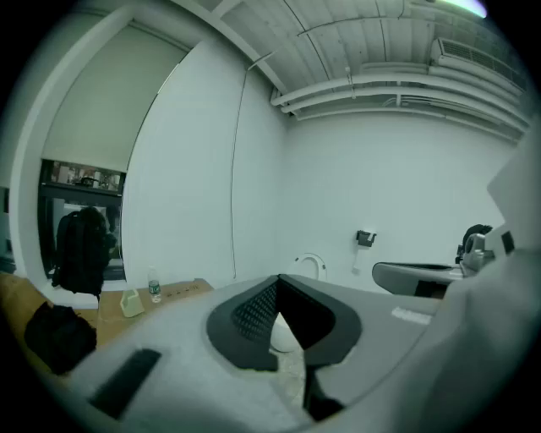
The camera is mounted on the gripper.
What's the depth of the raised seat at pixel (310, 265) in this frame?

approx. 1.08 m

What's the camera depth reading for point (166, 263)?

approx. 0.70 m

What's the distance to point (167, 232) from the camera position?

approx. 0.69 m

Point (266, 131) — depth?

approx. 1.29 m

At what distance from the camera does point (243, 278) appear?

approx. 1.33 m

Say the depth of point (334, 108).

approx. 1.18 m

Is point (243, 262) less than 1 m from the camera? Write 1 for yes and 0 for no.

0

